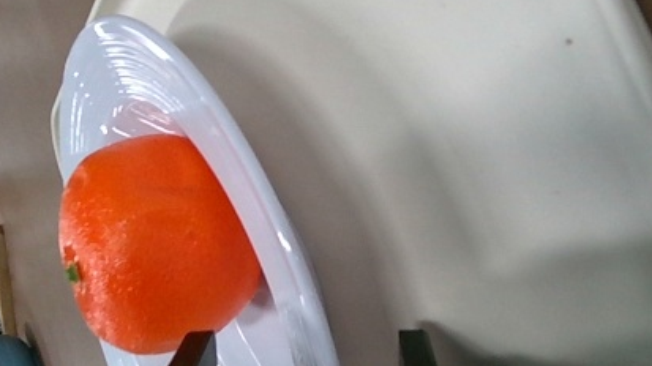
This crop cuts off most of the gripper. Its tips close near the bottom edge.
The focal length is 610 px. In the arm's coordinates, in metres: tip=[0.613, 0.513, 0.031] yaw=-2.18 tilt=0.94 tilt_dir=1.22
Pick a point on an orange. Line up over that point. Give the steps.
Orange: pixel (158, 256)
Spot straight below the gripper: (378, 322)
Error right in the image ~ -0.044 m
Error up in the image ~ 0.019 m
Image right, in the arm's axes = (cos(yaw), sin(yaw)) = (cos(-2.18), sin(-2.18)) = (-0.572, -0.820)
Image up, in the arm's axes = (-sin(yaw), cos(yaw)) = (0.820, -0.572)
Move = error right * image right + error up * image up = -0.044 * (-0.572, -0.820) + 0.019 * (0.820, -0.572) = (0.041, 0.025) m
Goal = tip + move = (0.613, 0.513) + (0.041, 0.025) = (0.654, 0.538) m
Distance to move = sqrt(0.041**2 + 0.025**2) = 0.048 m
Lined up to begin with (within 0.02 m)? 0.048 >= 0.02, so no
